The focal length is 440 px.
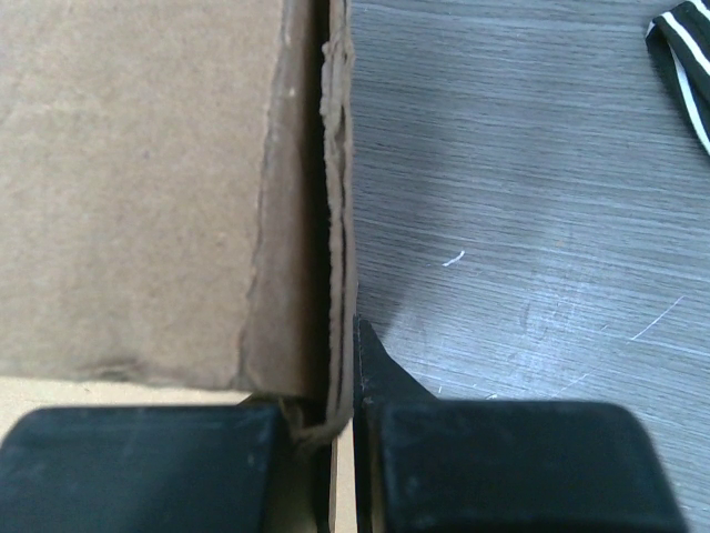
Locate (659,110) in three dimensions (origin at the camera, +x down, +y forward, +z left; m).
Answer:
(-0.067, 0.180, -0.130)

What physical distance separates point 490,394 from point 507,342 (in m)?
0.029

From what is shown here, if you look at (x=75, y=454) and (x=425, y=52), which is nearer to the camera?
(x=75, y=454)

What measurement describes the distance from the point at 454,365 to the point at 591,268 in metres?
0.080

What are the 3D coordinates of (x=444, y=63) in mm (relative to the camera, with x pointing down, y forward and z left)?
(-96, 199, -44)

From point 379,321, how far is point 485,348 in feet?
0.179

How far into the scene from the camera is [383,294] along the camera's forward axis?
22.7cm

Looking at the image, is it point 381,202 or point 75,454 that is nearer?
point 75,454

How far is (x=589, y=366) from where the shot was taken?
206mm

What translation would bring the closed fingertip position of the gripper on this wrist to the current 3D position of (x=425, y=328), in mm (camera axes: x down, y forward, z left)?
(11, 75, -41)

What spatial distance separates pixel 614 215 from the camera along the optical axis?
192 mm

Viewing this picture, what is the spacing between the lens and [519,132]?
19.6cm

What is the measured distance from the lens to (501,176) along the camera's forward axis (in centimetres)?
20.2

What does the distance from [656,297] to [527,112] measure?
10.1 cm

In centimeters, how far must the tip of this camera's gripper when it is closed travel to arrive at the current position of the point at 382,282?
8.0

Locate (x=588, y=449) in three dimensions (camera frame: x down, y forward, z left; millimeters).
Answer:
(13, 32, -18)

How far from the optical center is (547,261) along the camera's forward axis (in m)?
0.203

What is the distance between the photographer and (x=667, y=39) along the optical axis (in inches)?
6.59

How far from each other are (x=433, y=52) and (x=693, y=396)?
0.649 feet

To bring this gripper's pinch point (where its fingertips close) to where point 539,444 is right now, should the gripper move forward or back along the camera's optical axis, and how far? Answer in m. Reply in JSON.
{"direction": "back", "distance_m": 0.117}

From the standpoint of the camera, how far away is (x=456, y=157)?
0.205m

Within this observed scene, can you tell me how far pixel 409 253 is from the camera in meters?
0.219

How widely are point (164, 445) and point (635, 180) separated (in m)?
0.214

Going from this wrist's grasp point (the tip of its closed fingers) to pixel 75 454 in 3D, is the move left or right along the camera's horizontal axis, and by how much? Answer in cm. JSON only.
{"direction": "left", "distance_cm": 1.8}

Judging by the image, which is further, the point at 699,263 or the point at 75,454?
the point at 699,263
